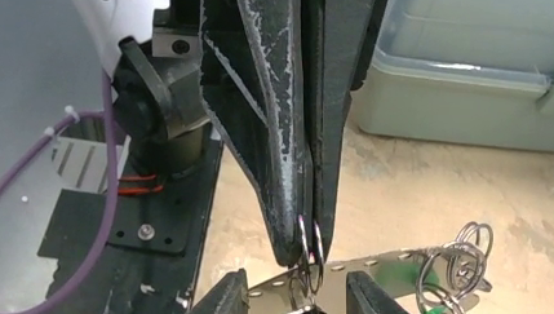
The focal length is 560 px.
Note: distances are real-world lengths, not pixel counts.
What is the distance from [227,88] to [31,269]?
1.107 feet

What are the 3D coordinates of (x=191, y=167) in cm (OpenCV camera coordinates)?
(-7.6, 1.0, 51.2)

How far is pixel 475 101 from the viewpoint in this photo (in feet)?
1.700

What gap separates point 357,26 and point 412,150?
1.473 ft

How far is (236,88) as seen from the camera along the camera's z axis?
0.595 ft

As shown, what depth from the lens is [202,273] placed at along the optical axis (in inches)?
18.60

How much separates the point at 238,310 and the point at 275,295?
0.037 meters

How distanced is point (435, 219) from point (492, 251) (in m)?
0.060

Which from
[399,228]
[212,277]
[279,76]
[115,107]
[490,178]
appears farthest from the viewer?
[490,178]

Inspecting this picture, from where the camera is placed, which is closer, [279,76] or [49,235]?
[279,76]

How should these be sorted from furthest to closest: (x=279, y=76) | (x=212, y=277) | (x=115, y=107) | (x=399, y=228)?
(x=399, y=228) > (x=212, y=277) > (x=115, y=107) > (x=279, y=76)

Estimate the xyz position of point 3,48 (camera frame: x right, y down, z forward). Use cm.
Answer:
(-28.0, -11.1, 58.8)

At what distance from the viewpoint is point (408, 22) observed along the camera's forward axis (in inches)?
18.48

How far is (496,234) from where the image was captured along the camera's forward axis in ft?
1.732

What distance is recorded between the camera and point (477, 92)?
1.665 feet

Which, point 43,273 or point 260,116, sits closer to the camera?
point 260,116

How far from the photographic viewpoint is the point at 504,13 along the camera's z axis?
17.87 inches

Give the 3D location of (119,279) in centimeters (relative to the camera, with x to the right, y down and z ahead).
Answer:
(-12.6, 9.9, 45.4)

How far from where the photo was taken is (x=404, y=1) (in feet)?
1.510

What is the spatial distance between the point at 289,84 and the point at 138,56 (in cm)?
28.6

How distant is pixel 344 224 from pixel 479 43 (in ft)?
0.656

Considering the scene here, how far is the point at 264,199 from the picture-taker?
0.162 metres

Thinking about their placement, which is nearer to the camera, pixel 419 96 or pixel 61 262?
pixel 61 262
